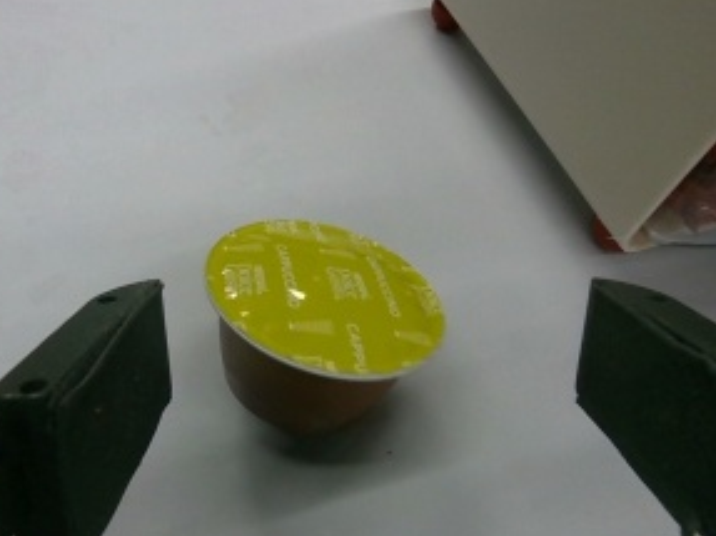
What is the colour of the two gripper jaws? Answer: Black.
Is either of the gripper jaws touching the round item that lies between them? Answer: No.
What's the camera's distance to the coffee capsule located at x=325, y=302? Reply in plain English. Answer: Approximately 0.113 metres.
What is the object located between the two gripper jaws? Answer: It is a cappuccino coffee capsule.
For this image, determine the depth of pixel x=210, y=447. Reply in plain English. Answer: It's roughly 0.129 metres from the lens.
